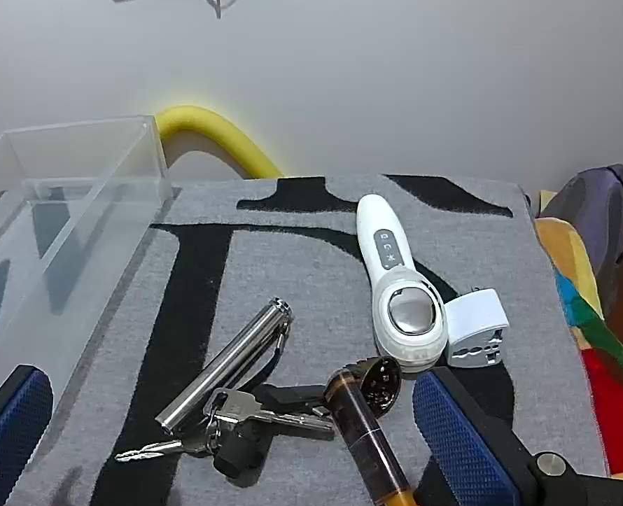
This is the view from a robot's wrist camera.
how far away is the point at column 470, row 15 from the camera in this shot 94.3 cm
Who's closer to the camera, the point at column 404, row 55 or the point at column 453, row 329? the point at column 453, row 329
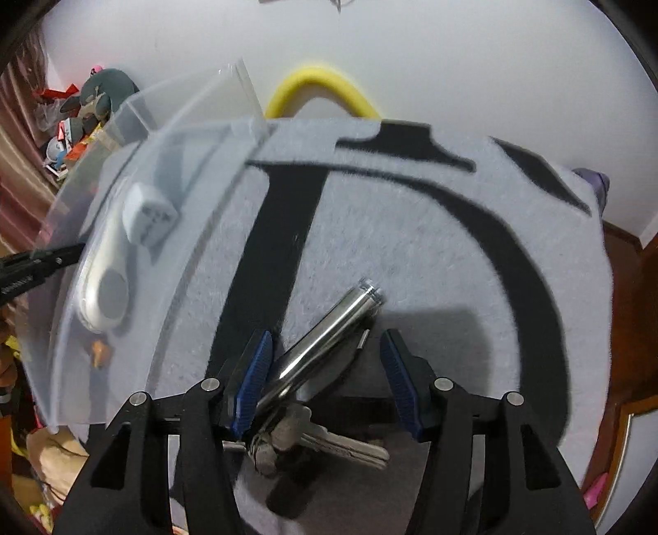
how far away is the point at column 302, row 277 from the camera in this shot 14.2 cm
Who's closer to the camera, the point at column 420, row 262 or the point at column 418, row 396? the point at column 418, row 396
